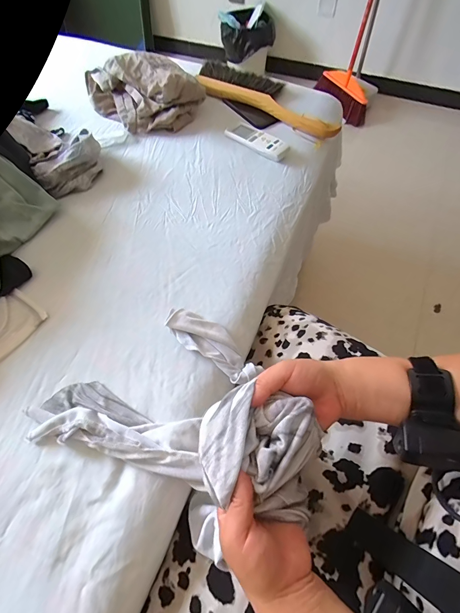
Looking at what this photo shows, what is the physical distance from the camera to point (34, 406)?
17.45 inches

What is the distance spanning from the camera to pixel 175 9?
2.07 metres

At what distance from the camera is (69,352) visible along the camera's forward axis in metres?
0.49

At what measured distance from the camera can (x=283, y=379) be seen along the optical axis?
31.5cm

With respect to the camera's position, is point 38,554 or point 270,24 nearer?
point 38,554

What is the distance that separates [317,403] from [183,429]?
18.7 cm

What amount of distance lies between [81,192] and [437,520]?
2.456ft

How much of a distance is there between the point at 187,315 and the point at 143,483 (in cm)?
23.2

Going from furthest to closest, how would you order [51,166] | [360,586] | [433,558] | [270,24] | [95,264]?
[270,24] > [51,166] > [95,264] > [360,586] > [433,558]

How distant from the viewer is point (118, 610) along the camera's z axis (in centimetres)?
35.3

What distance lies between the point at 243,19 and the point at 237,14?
0.08 meters

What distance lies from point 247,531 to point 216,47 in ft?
8.79

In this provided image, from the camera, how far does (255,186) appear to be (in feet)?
2.17

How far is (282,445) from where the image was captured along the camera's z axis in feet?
0.93

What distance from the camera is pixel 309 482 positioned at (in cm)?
40.3

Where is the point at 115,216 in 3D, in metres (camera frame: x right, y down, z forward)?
(-0.219, -0.172, 0.616)

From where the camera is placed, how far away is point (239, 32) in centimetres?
178.0

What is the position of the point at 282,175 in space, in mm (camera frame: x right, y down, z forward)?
(112, -278, 680)

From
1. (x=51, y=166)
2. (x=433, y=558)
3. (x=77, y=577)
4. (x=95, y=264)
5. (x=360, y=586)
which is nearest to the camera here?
(x=433, y=558)

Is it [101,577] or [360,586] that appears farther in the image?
[101,577]

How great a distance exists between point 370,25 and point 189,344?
6.441 ft

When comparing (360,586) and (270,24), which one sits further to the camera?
(270,24)

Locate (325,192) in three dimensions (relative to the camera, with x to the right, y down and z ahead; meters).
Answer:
(0.276, -0.330, 0.928)
